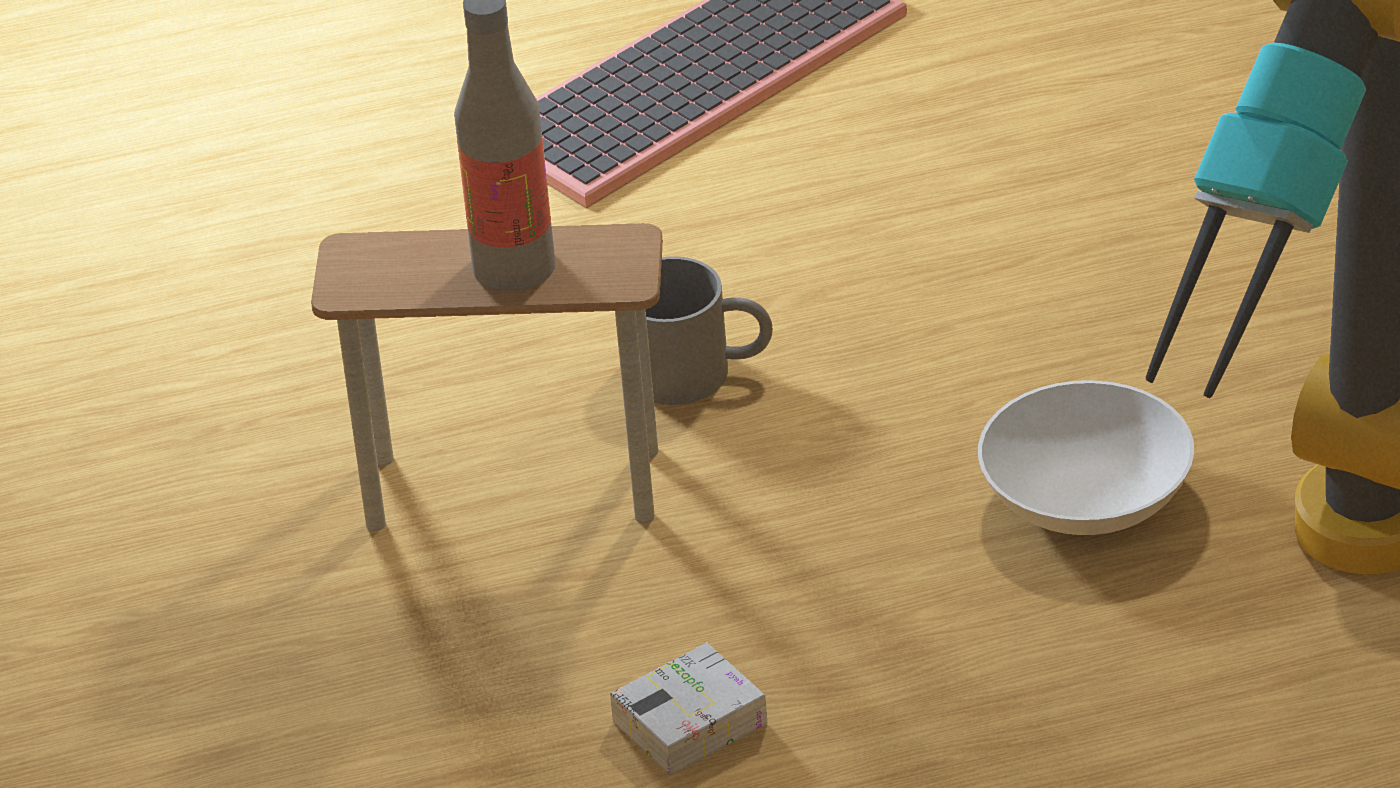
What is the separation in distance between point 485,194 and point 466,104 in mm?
71

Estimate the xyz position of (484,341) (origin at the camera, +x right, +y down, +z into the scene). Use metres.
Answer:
(-0.166, -0.041, 3.865)

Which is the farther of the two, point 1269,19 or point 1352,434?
point 1269,19

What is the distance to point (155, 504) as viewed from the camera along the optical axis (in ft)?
12.271

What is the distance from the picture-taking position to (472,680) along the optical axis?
3567 millimetres

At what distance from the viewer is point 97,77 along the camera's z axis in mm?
4170

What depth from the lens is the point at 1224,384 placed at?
148.31 inches

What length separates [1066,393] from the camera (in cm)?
370.9

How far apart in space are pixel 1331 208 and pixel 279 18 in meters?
0.916

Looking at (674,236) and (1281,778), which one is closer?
(1281,778)

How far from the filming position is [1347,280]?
346.8 centimetres

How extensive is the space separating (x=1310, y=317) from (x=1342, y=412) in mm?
299

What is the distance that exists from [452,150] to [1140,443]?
0.681m

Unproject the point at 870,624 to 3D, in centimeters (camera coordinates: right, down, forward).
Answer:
(12.2, 16.5, 358.6)

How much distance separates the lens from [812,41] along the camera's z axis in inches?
161.98

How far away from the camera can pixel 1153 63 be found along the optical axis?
4.089 meters
